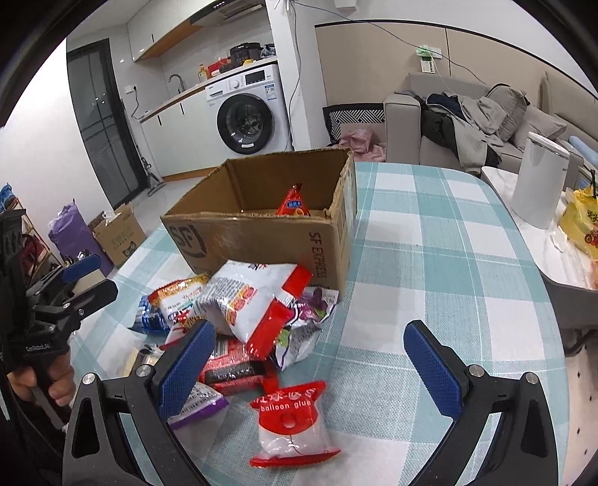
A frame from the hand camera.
Estimate the camera's range to the red-topped packet seen at [293, 423]. -> 128 mm
Next: depth of the spot at [431, 161] minus depth of the cardboard box seen at [262, 239]. -> 831 mm
Is the spot at [166, 136] or the spot at [179, 213] the nearer one? -> the spot at [179, 213]
Range to the spot at [436, 125]? -> 870 mm
Say which is more distant from the camera: the spot at [457, 104] or the spot at [208, 101]. -> the spot at [208, 101]
